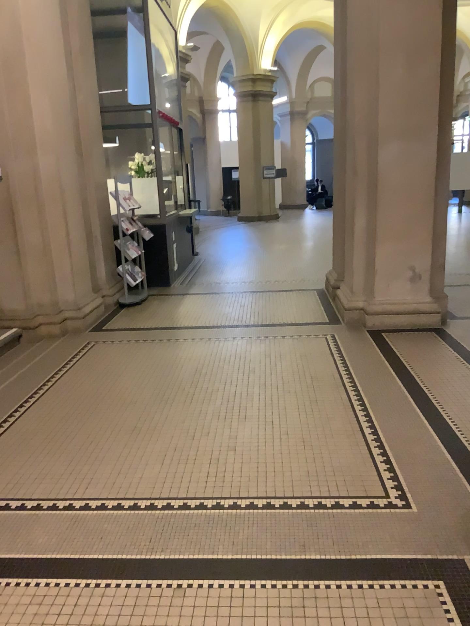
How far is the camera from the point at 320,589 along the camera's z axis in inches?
75.7

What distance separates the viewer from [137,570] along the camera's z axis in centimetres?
207

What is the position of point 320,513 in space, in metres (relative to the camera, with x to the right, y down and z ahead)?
(0.39, 0.94, 2.36)

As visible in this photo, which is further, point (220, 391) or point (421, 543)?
point (220, 391)

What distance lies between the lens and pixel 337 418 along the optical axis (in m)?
3.26

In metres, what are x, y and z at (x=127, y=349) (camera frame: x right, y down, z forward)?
(-0.96, 0.39, 4.71)

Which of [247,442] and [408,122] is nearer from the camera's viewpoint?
[247,442]

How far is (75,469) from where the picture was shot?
280cm

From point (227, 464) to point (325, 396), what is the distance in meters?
1.06

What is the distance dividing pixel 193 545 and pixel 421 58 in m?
4.33

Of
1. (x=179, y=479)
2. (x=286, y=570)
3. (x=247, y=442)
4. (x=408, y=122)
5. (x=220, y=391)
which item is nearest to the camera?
(x=286, y=570)

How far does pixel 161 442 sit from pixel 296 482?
2.82 ft

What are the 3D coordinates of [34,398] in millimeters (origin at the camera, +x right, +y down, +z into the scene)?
(-1441, 668, 3768)

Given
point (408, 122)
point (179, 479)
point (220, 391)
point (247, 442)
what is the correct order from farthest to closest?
point (408, 122) > point (220, 391) > point (247, 442) > point (179, 479)

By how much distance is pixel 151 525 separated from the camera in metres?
2.33

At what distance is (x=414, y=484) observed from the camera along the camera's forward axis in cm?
254

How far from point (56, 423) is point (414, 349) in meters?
2.90

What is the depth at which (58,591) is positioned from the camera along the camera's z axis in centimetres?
197

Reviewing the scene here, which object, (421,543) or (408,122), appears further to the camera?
(408,122)

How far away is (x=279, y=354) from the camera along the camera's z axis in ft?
14.6

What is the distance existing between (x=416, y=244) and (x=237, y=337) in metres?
1.90

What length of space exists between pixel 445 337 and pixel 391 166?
165 centimetres

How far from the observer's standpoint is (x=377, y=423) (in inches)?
125
